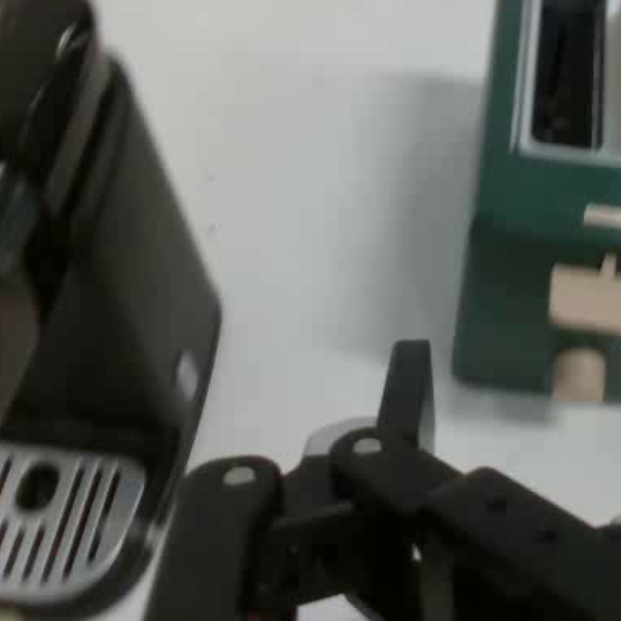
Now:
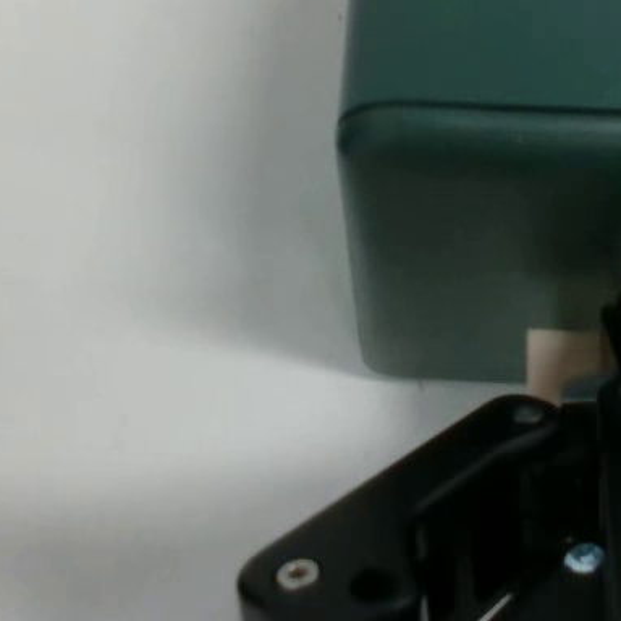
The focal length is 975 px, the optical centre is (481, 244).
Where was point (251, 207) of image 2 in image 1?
[393, 293]
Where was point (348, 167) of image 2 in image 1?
[473, 238]
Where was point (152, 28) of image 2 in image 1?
[342, 197]
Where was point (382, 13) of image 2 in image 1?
[490, 182]
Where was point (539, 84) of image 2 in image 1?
[549, 209]
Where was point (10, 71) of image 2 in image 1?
[265, 216]
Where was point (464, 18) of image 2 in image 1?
[521, 185]
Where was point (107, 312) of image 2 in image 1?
[315, 342]
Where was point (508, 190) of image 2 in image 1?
[535, 251]
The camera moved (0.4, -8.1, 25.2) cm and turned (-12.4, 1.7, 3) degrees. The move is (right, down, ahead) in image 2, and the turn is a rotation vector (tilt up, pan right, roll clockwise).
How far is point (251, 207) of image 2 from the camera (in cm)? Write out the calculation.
Match in image 1: (393, 293)
Lens distortion: small
Corrected for the turn = (393, 293) rotated by (12.4, -1.7, -3) degrees = (360, 86)
Parallax in y = 86 - 207 = -121 px
Pixels from centre = 86 - 244 = -158 px
Depth = (focal length × move down - pixels from centre × move ahead) / parallax = (975 × (-8.1) - (-158) × 25.2) / (-121) = (-7897.5 - (-3981.6)) / (-121) = -3915.9 / (-121) = 32.4 cm
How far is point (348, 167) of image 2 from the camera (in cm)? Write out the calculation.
Match in image 1: (473, 238)
Lens distortion: small
Corrected for the turn = (473, 238) rotated by (12.4, -1.7, -3) degrees = (437, 25)
Parallax in y = 25 - 167 = -142 px
Pixels from centre = 25 - 244 = -219 px
Depth = (focal length × move down - pixels from centre × move ahead) / parallax = (975 × (-8.1) - (-219) × 25.2) / (-142) = (-7897.5 - (-5518.8)) / (-142) = -2378.7 / (-142) = 16.8 cm
